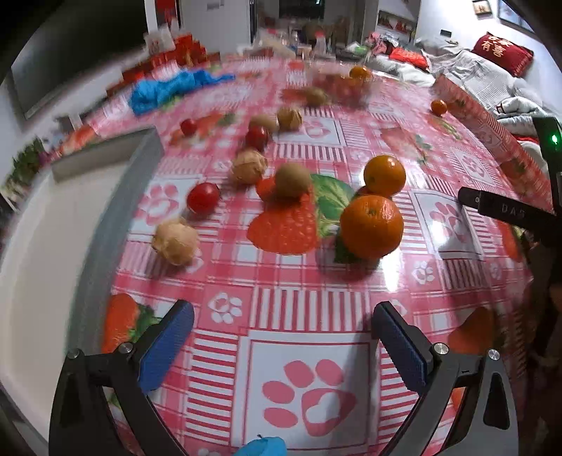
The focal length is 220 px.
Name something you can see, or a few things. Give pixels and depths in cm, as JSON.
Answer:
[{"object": "kiwi", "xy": [292, 181], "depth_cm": 14.4}, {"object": "large orange", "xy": [371, 227], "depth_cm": 11.1}, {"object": "cherry tomato", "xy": [203, 198], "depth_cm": 13.7}, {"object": "blue cloth", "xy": [168, 87], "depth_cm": 27.7}]

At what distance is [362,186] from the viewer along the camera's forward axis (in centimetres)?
17.0

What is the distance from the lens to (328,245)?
138 mm

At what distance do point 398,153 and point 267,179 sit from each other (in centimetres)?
15.1

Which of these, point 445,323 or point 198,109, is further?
point 198,109

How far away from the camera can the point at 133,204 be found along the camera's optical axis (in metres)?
0.140

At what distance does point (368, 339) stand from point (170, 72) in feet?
2.313

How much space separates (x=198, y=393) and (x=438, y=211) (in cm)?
22.6

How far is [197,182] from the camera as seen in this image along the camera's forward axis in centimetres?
17.0

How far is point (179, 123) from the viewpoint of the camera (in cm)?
23.8

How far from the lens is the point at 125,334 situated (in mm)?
101

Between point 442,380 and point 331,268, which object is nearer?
point 442,380

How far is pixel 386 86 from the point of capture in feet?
1.225

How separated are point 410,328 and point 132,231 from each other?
19.2 centimetres

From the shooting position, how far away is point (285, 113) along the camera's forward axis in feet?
0.650

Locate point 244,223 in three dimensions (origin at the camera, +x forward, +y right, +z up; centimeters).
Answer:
(14.7, -2.6, 1.1)

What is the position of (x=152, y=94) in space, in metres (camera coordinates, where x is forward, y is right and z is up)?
(0.292, -0.250, 0.281)

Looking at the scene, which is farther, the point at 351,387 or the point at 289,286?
the point at 289,286
